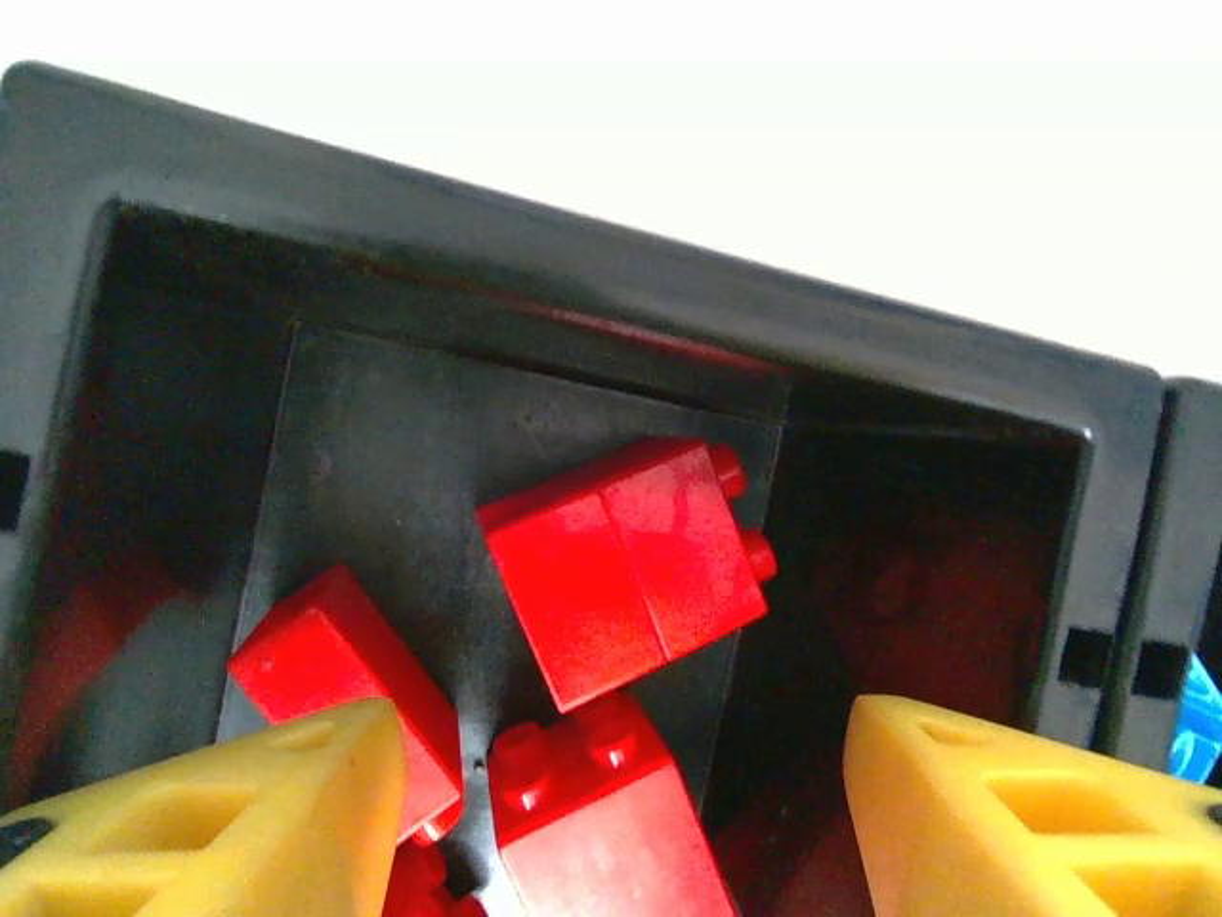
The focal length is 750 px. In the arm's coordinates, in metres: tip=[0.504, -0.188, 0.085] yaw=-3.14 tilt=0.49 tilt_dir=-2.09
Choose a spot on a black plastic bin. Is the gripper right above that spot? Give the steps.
Black plastic bin: pixel (287, 348)
Spot straight below the gripper: (579, 671)
Offset right in the image ≈ -0.047 m
Offset up in the image ≈ 0.053 m
Image right, in the arm's axes = (cos(yaw), sin(yaw)) = (cos(-3.14), sin(-3.14)) = (-1.000, -0.002)
Image up, in the arm's axes = (-sin(yaw), cos(yaw)) = (0.002, -1.000)
Move = offset right × image right + offset up × image up = -0.047 × (-1.000, -0.002) + 0.053 × (0.002, -1.000) = (0.047, -0.053) m
New position = tip + move = (0.504, -0.188) + (0.047, -0.053) = (0.551, -0.241) m
Distance to move = √(0.047² + (-0.053)²) = 0.071 m
Lined up (within 0.02 m)? 0.071 ≥ 0.02, so no
